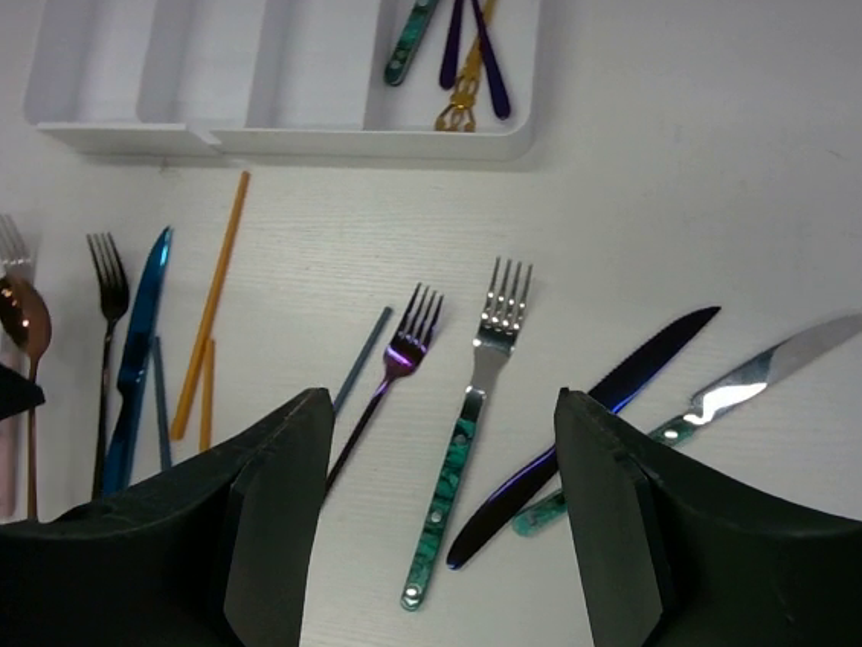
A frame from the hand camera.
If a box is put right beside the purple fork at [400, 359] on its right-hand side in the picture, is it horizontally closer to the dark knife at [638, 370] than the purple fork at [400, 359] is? Yes.
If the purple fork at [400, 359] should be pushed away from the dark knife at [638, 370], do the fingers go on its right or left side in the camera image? Right.
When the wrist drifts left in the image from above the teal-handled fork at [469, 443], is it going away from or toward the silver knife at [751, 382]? Away from.
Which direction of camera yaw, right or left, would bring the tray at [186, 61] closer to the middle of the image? Left.
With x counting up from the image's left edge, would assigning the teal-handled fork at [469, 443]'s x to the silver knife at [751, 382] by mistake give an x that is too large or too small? Too small.
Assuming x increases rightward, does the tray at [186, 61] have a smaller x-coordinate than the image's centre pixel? Yes.
